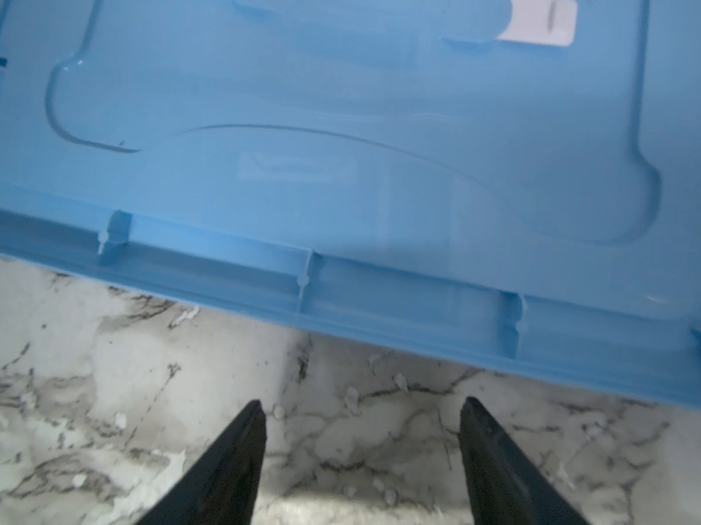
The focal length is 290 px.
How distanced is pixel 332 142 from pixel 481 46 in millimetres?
66

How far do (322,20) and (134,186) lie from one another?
0.306 feet

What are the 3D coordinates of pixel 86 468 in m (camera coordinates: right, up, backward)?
(-0.096, -0.071, -0.113)

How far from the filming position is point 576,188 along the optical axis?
0.102m

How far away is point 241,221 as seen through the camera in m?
0.109

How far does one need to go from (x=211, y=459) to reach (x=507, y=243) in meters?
0.107

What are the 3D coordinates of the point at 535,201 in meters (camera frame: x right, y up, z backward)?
(0.066, 0.021, -0.103)

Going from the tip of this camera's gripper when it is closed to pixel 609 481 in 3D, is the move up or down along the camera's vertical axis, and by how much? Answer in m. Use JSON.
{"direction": "down", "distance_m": 0.023}

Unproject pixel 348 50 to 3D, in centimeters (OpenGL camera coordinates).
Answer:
(-0.1, 7.6, -11.0)

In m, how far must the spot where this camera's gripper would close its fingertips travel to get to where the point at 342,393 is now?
0.014

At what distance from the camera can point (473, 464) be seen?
0.086 m

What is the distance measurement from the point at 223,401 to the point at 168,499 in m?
0.050

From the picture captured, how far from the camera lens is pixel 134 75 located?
0.115m

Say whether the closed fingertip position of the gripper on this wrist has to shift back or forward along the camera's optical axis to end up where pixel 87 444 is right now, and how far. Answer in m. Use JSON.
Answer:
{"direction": "forward", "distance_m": 0.017}

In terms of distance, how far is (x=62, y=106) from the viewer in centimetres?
11.7

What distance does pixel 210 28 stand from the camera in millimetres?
115

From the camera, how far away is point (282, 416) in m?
0.110

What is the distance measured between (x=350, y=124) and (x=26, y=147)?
0.421 feet

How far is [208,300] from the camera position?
0.106m

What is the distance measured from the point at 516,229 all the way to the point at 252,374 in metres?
0.108

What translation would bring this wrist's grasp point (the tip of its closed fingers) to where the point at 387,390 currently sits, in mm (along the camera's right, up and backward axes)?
(12, 4, -12)

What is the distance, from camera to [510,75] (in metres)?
0.105
